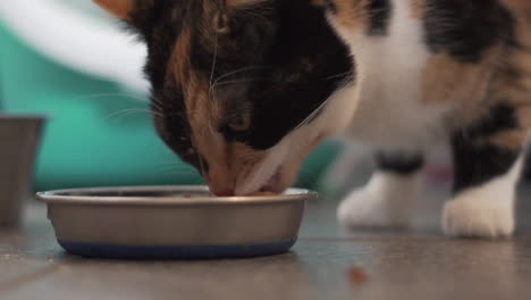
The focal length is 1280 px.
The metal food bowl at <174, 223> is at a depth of 67.3 centimeters.
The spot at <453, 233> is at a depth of 80.9 centimeters.
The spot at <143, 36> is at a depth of 75.2 centimeters.
